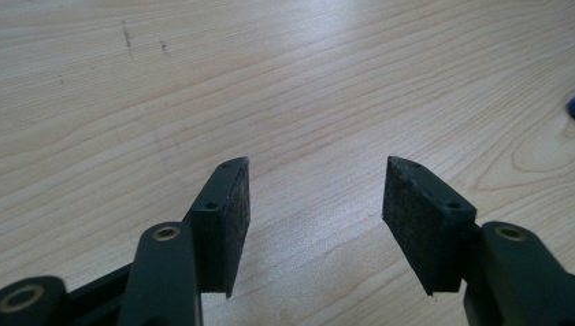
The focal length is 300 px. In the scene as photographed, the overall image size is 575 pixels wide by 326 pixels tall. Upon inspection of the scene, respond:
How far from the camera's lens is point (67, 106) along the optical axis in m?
0.168

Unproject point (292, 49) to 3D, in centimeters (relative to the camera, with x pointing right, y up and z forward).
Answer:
(0.3, 7.5, 19.6)

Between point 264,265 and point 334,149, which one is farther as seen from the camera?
point 334,149

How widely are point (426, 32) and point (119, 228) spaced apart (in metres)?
0.227

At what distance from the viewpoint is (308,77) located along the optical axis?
185 millimetres

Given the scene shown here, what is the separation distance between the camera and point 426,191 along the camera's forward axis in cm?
7.9

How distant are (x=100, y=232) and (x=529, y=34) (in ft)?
0.974

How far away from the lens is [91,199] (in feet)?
0.459

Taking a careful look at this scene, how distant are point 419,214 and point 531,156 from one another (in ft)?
0.416

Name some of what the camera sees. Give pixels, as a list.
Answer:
- stapler (571, 107)

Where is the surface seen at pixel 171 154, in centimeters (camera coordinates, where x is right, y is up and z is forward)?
(-6.0, 0.5, 15.4)

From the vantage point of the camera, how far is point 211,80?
0.593ft

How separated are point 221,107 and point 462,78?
0.499 ft

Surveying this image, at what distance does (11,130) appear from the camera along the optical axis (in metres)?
0.158

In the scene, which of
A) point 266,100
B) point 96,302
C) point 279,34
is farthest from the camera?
point 279,34

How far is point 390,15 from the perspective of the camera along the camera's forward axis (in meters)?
0.219

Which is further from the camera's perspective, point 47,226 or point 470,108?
point 470,108

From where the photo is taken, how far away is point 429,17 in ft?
0.721
